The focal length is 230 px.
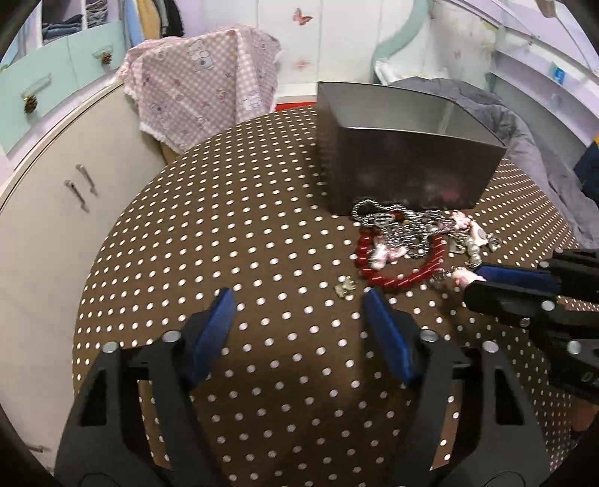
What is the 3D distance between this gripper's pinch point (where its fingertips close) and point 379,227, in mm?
63

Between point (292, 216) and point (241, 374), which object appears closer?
point (241, 374)

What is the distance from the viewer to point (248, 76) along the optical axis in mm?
656

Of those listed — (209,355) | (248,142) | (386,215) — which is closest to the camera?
(209,355)

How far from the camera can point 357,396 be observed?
8.8 cm

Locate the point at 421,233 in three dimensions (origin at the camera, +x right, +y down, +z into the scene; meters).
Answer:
(0.082, 0.001, 0.143)

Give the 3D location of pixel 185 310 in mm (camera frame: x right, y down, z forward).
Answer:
(-65, 45, 115)

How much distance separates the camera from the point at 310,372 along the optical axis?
0.097 metres

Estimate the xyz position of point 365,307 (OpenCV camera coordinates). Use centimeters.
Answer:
(3.4, 4.0, 11.4)

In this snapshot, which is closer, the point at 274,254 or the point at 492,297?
the point at 492,297

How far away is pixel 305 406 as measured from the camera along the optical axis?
86mm

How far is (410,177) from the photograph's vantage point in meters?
0.136

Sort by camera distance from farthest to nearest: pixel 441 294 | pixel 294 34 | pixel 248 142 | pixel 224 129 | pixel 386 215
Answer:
pixel 294 34, pixel 224 129, pixel 248 142, pixel 386 215, pixel 441 294

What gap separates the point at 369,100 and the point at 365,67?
154.0 centimetres

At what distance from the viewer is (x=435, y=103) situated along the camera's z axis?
174 mm

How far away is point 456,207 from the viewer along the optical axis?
16.3cm

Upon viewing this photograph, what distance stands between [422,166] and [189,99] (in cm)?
89.3

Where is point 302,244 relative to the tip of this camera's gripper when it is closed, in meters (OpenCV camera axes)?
(0.001, -0.027, 0.014)

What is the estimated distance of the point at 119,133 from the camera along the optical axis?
1.879 feet

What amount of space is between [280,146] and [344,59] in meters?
1.497

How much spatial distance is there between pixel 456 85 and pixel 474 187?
1516mm

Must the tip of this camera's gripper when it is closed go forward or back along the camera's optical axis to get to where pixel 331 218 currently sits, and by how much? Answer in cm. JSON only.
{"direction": "forward", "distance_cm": 2.8}

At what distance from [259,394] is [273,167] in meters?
0.170

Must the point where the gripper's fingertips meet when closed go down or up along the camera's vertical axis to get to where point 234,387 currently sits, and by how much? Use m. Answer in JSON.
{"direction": "down", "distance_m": 0.041}

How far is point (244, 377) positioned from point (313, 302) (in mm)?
54

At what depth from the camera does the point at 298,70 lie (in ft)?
4.166

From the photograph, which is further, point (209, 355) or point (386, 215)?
point (386, 215)
